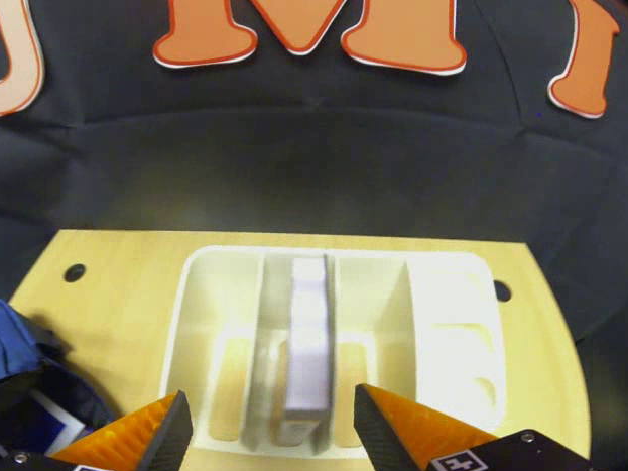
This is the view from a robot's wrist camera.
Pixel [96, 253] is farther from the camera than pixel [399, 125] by 6.9 in.
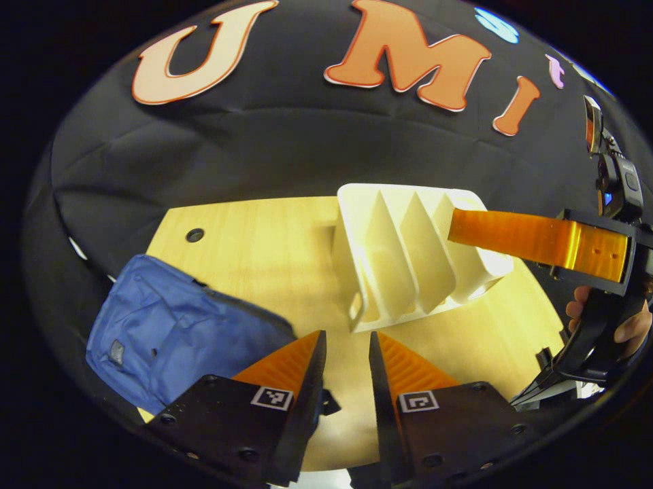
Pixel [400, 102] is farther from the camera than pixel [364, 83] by 2.0 in.
